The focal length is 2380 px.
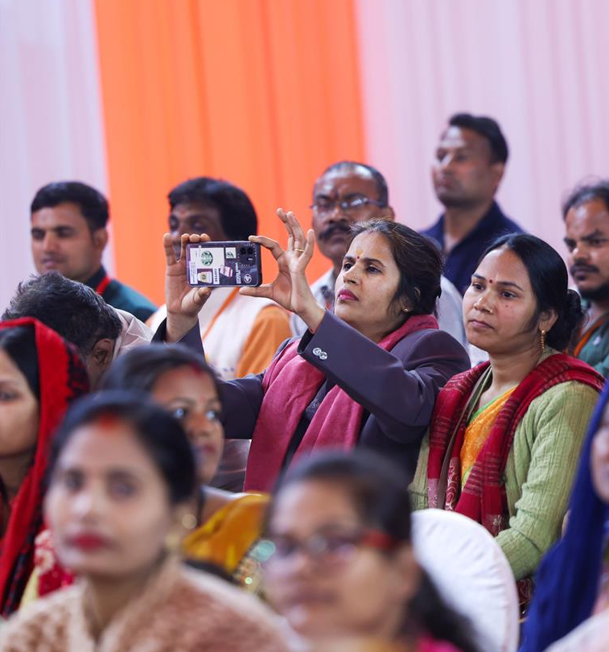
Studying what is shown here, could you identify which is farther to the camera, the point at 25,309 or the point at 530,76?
the point at 530,76

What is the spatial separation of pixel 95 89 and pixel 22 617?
24.9ft

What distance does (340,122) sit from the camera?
1120 cm

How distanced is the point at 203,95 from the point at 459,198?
185 centimetres

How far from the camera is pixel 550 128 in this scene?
11.2m

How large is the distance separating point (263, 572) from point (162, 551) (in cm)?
84

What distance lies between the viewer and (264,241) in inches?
227

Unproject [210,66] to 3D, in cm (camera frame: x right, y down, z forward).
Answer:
(-43, -118, 1082)

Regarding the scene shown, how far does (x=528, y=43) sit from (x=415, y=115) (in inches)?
24.7

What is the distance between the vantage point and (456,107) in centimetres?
1119

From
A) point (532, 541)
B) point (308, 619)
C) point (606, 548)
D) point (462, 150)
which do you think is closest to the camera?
point (308, 619)

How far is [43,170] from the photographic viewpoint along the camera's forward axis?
10.6m

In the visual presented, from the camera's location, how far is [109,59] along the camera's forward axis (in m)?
10.7

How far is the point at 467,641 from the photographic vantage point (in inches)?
132

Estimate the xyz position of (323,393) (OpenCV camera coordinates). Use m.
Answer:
(0.05, 0.18, 6.21)

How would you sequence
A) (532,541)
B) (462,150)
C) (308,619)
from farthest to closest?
1. (462,150)
2. (532,541)
3. (308,619)

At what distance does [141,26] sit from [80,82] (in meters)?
0.37

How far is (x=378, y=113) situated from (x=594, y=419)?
7.51 metres

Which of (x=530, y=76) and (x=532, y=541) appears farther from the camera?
(x=530, y=76)

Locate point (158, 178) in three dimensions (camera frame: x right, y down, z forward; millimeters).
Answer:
(-667, -673, 10828)

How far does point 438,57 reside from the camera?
1119cm

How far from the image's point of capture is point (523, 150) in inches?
442

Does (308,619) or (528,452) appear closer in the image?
(308,619)
